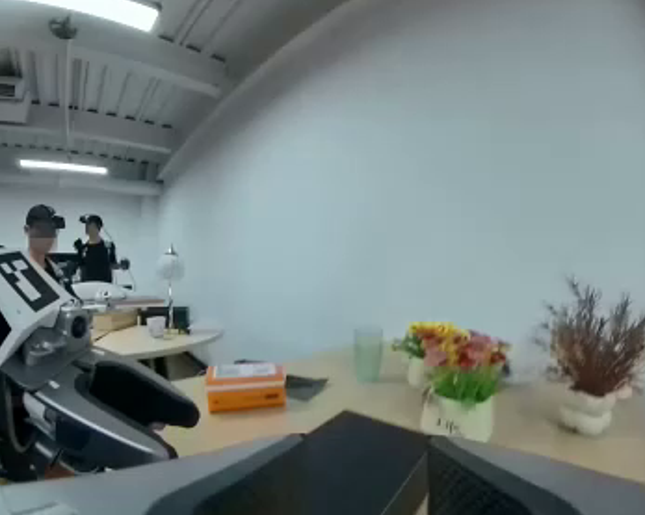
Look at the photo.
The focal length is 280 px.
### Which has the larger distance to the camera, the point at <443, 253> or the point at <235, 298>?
point at <235, 298>

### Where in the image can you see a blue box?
can't see any blue box

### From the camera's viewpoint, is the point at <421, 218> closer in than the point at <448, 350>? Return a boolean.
false

